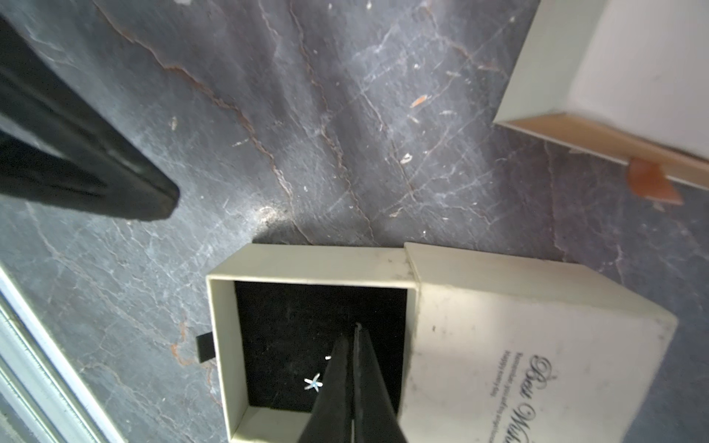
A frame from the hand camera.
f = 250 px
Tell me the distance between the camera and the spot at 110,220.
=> about 12.0 cm
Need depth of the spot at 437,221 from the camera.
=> about 11.0 cm
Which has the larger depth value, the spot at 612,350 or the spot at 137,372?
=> the spot at 137,372
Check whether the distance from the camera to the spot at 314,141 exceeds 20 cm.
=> no
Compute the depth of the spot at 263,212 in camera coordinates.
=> about 11.4 cm
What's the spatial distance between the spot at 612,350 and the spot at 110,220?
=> about 20.6 cm
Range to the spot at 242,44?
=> about 9.9 cm
